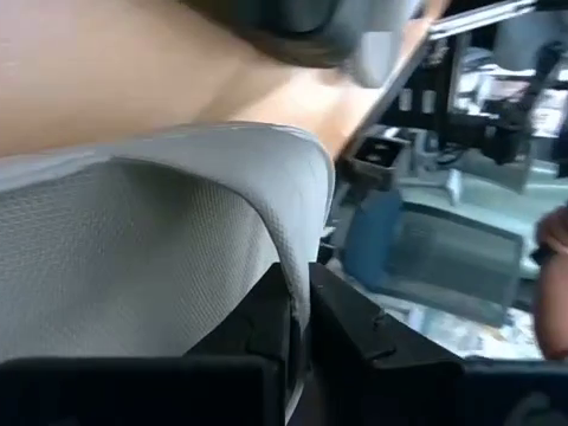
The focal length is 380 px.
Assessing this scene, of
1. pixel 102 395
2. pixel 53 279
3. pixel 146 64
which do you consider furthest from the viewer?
pixel 146 64

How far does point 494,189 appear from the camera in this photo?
8.383ft

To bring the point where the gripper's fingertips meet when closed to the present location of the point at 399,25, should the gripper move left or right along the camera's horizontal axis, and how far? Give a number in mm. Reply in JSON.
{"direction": "right", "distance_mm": 80}

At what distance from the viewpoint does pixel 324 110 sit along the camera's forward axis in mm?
313

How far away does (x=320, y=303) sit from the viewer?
82 mm

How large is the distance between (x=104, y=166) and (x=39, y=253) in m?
0.036

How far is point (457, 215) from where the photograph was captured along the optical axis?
1936 millimetres

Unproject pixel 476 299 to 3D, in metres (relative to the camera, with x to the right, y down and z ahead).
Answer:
(0.932, 0.423, 1.888)

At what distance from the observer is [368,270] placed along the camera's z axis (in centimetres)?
176.8

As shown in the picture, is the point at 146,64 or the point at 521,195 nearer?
the point at 146,64

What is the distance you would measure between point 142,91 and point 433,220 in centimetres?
200.6

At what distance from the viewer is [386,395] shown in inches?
2.07

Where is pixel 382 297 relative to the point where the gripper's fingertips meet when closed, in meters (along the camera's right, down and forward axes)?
(0.496, 0.412, 1.863)

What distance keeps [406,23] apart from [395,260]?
1837mm

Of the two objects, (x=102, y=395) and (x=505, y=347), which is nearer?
(x=102, y=395)

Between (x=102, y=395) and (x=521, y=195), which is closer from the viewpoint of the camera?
(x=102, y=395)

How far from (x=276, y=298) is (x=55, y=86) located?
109 mm

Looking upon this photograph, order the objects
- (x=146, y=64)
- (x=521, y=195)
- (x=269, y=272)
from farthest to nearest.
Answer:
(x=521, y=195) → (x=146, y=64) → (x=269, y=272)

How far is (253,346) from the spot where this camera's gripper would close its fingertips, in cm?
4.9

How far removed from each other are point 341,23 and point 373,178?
0.177 m

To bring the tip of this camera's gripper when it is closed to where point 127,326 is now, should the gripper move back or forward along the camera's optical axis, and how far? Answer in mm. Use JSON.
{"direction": "forward", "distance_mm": 39}

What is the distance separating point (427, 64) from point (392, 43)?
16.31 inches

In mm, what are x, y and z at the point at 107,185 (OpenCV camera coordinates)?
(-62, -10, 131)

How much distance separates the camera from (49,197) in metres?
0.120

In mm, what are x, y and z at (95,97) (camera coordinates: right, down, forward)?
(-71, -44, 142)

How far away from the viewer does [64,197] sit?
0.402 ft

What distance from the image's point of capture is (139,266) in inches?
5.81
